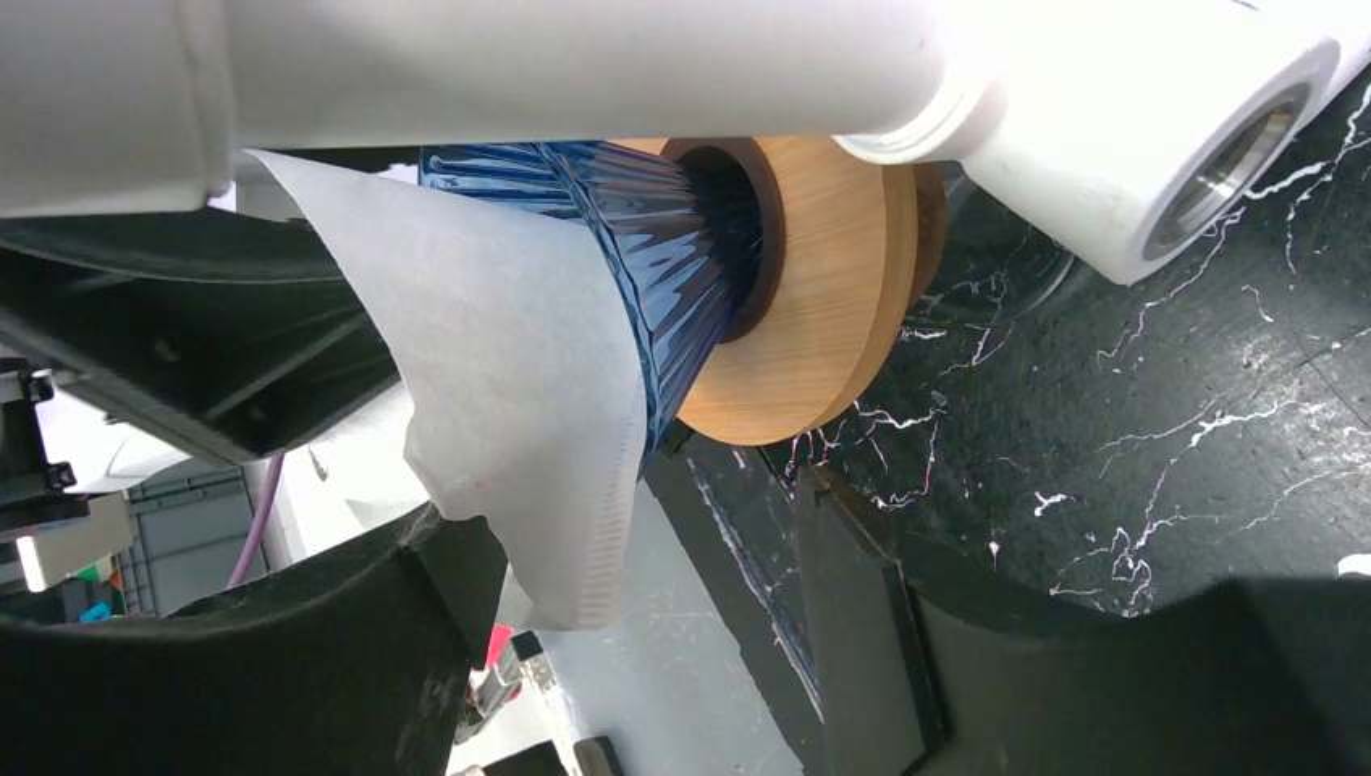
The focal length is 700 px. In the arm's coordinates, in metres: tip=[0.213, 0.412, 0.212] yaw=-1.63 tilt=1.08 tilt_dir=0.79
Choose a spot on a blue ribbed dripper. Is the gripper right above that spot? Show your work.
Blue ribbed dripper: at (673, 217)
Going straight down, the gripper lands at: (649, 478)
Error right in the image ≈ -0.018 m (measured parallel to the ground, though from here the point appears right of the landing spot)
Error up in the image ≈ 0.054 m
Image right, in the arm's axes = (cos(yaw), sin(yaw)) = (cos(-1.63), sin(-1.63)) = (-0.059, -0.998)
Image up, in the arm's axes = (-sin(yaw), cos(yaw)) = (0.998, -0.059)
Move = error right × image right + error up × image up = -0.018 × (-0.059, -0.998) + 0.054 × (0.998, -0.059) = (0.055, 0.015) m
New position = tip + move = (0.213, 0.412) + (0.055, 0.015) = (0.268, 0.427) m
Distance to move = √(0.055² + 0.015²) = 0.057 m
Lined up (within 0.02 m)? 0.057 ≥ 0.02, so no
